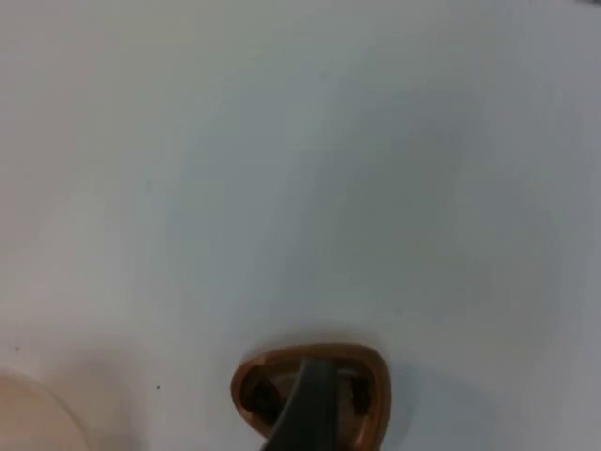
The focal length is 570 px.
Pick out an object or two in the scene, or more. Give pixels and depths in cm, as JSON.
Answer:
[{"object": "cup", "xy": [30, 420], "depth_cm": 36.0}]

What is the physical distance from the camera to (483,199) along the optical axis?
37.6cm

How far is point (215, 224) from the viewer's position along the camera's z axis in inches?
15.14

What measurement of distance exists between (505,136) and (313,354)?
193mm

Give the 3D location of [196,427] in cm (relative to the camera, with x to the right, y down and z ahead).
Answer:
(-6.3, 11.5, 35.5)

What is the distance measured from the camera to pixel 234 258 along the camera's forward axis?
14.90 inches

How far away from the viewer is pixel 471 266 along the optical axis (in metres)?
0.37

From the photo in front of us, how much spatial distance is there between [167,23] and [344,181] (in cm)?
17.7

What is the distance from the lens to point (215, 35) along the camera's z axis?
41.7 centimetres

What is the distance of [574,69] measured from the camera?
15.43 inches

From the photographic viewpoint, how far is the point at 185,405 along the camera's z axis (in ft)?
1.18

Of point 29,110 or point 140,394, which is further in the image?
point 29,110

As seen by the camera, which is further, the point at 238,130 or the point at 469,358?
the point at 238,130

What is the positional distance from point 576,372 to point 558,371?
0.41 inches

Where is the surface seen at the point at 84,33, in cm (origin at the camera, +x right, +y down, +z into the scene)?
(-15.8, -15.3, 42.4)

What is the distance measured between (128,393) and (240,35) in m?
0.26

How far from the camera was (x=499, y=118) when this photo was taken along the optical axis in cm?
38.8
